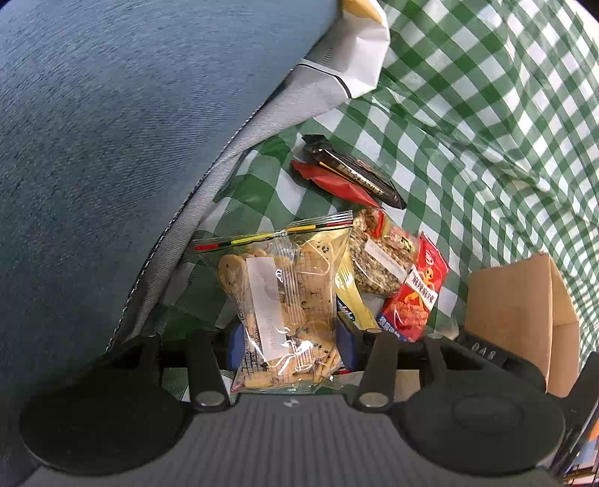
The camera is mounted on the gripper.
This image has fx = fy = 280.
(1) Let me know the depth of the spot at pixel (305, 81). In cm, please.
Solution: I'd say 23.8 centimeters.
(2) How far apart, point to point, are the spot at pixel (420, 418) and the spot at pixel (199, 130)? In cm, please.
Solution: Just about 12.8 centimeters.
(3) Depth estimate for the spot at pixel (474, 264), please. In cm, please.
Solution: About 35.9 centimeters.
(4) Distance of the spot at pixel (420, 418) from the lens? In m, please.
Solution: 0.050 meters from the camera.
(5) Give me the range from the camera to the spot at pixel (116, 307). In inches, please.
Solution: Looks like 4.4 inches.
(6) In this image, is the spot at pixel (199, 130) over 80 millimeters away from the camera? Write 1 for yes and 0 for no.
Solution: 1
